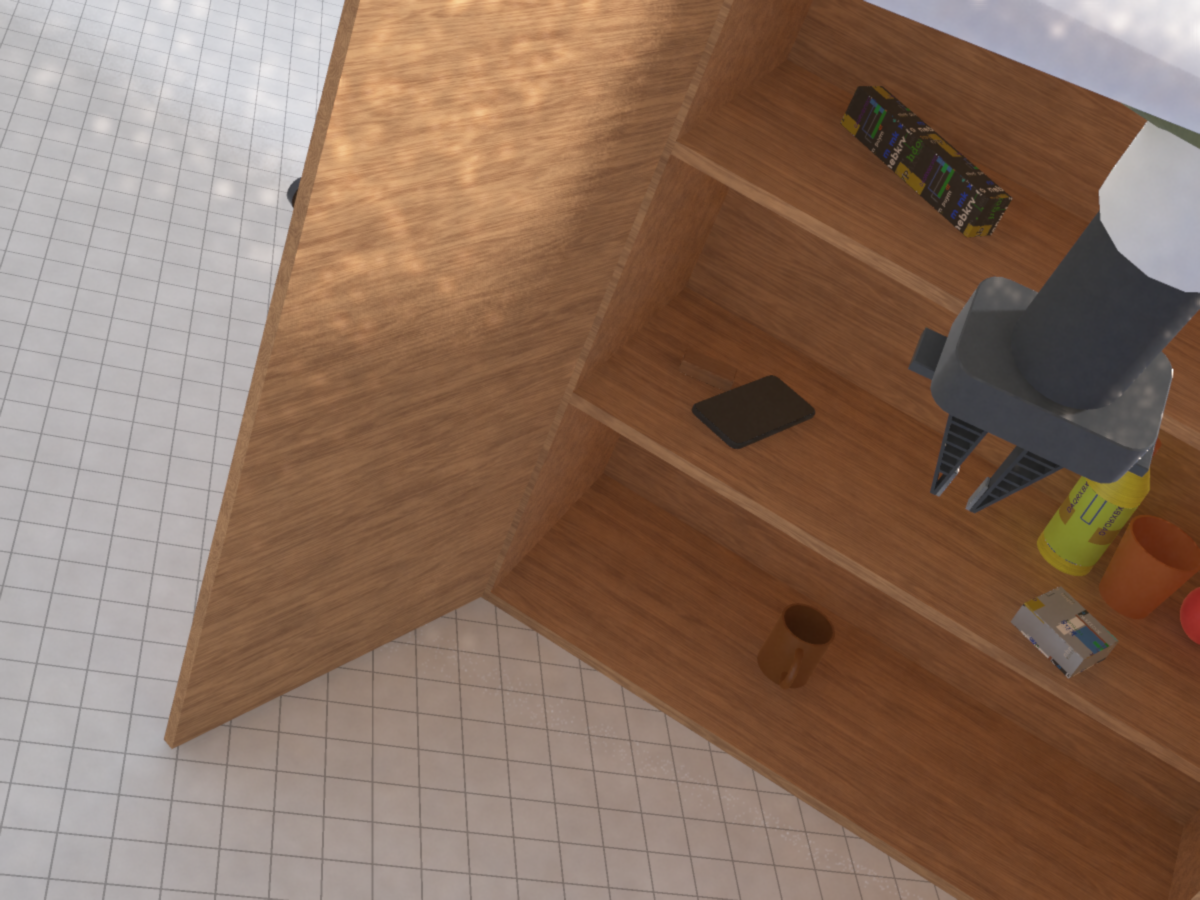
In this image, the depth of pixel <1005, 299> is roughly 55.8 centimeters.
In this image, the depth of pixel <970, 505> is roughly 63.2 centimeters.
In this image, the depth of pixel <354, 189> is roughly 114.2 centimeters.
